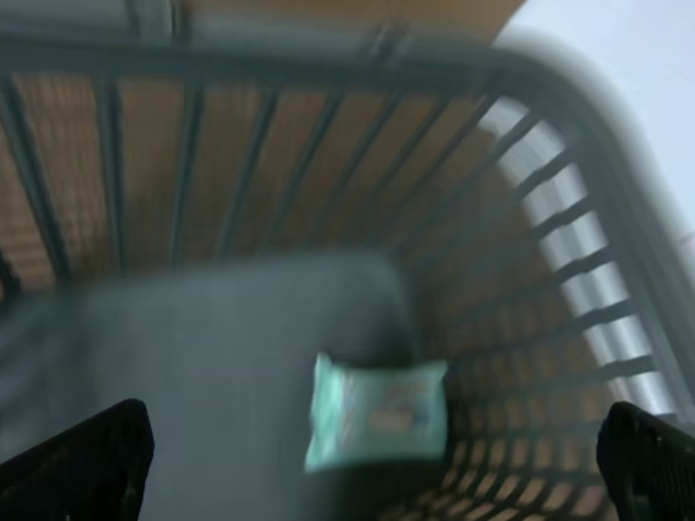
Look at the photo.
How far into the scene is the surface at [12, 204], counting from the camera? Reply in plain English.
Its depth is about 25.7 centimetres.
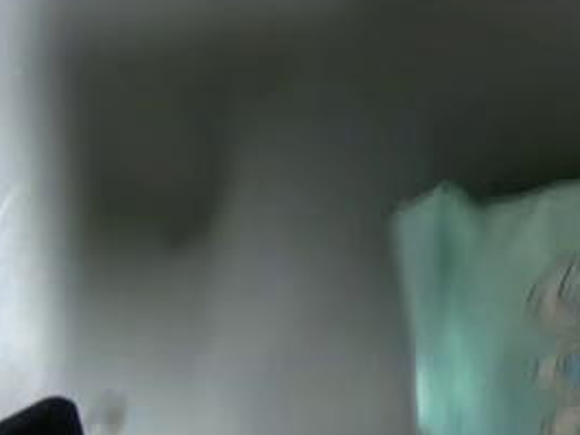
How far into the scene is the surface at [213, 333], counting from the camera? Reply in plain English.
Its depth is about 13.3 centimetres.
